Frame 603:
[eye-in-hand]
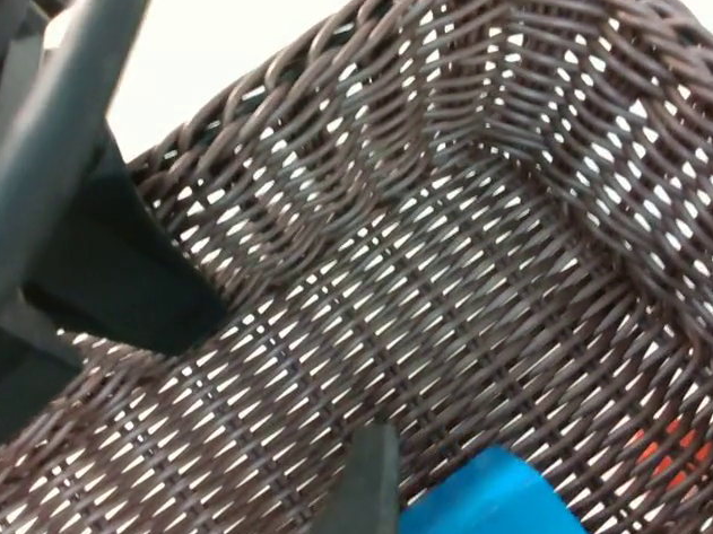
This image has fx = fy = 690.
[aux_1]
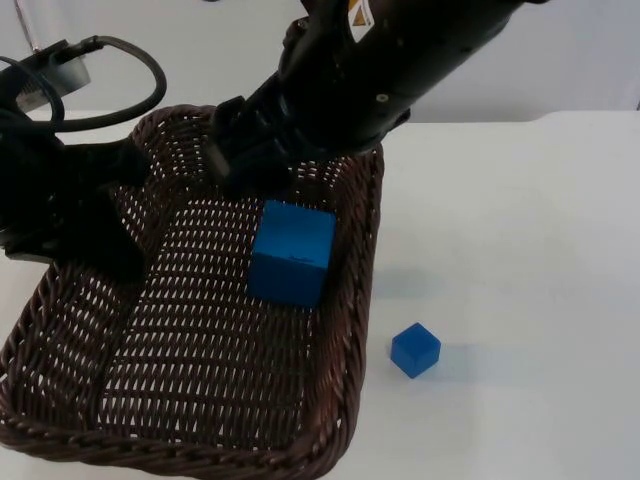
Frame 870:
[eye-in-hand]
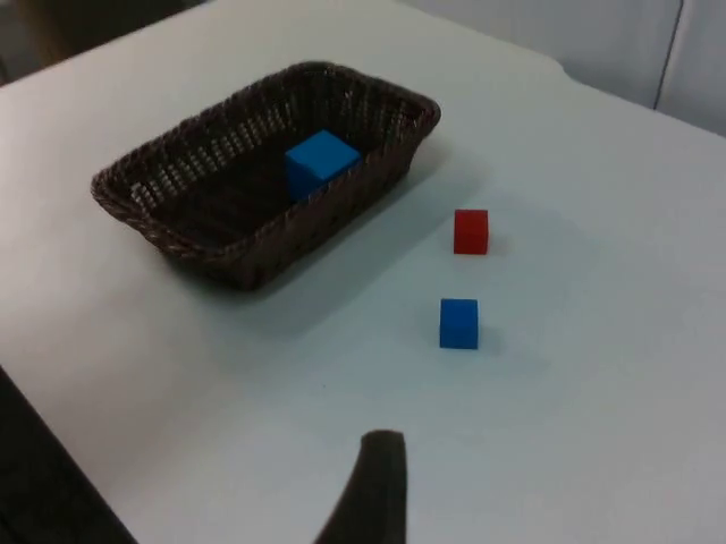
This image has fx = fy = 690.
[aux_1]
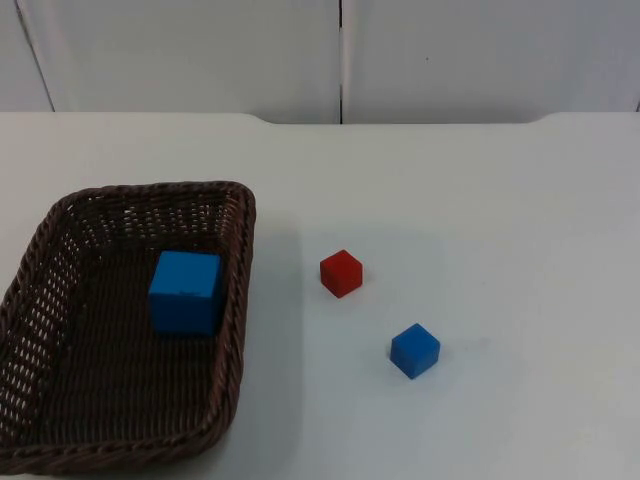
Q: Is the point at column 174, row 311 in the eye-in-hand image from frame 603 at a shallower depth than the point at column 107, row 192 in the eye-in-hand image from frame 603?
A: No
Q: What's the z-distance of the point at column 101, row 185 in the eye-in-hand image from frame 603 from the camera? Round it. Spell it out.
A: Six inches
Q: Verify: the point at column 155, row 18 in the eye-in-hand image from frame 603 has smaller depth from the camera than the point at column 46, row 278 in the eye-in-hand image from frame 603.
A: No
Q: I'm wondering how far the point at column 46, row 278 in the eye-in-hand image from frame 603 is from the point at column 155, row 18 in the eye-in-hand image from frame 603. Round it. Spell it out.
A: Eleven inches
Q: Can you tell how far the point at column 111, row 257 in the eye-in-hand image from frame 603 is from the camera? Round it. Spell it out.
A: Six inches
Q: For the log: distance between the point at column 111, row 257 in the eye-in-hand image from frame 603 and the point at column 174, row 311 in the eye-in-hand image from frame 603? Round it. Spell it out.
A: One inch
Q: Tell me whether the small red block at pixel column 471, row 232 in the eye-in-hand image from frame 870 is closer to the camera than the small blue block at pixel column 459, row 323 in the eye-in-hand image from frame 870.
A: No
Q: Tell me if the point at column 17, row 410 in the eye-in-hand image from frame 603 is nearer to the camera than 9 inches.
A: Yes
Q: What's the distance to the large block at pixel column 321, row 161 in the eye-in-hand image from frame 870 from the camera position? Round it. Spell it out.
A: Twenty-four inches
